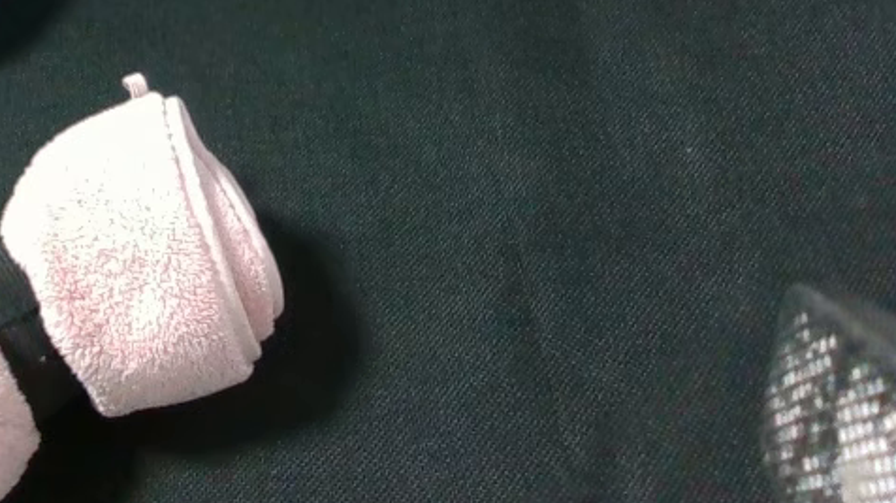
Before I pick it up, is the pink towel @ <130, 228> wider than 17 cm? Write 1 for yes and 0 for no. 0
Find the depth of the pink towel @ <130, 228>. Approx. 36.4 cm
